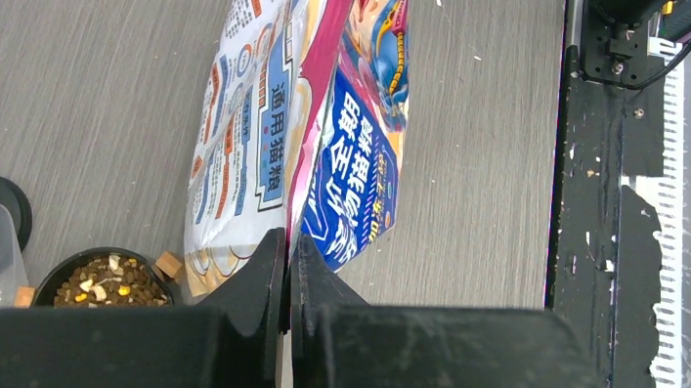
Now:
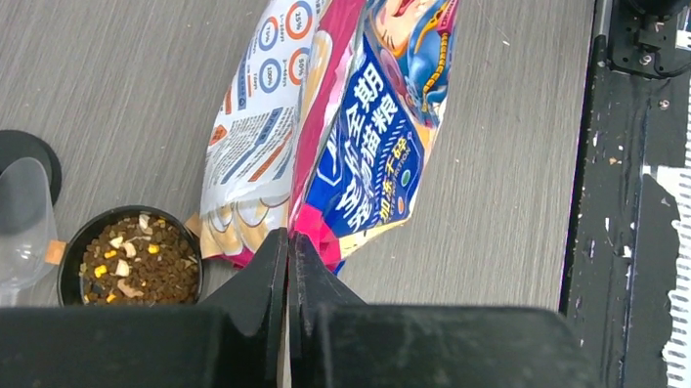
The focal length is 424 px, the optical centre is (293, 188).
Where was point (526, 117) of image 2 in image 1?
[501, 133]
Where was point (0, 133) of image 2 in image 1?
out of view
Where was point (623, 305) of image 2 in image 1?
[607, 321]
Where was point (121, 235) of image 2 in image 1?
[92, 277]
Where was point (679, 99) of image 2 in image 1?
[654, 107]
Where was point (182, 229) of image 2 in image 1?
[150, 270]
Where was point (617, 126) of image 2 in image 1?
[593, 137]
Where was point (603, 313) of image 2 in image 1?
[588, 330]
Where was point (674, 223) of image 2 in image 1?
[656, 234]
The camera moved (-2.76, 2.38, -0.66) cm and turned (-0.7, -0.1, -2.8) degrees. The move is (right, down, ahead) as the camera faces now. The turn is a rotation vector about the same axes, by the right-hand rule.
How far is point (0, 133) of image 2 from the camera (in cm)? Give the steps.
Match in image 1: out of view, so can't triangulate
Estimated depth: about 43.5 cm
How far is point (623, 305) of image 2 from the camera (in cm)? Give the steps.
Match in image 1: (607, 321)
Lens distortion: small
Without the rotation = (607, 321) rotated by (0.7, 0.1, 2.8) degrees = (600, 331)
Parallax in y = 331 - 305 = 26 px
Pixels from centre = 331 - 188 = 143 px
Depth = (focal length * move down - pixels from centre * move ahead) / parallax = (424 * 2.38 - 143 * (-0.66)) / 26 = (1009.12 - (-94.38)) / 26 = 1103.5 / 26 = 42.4 cm
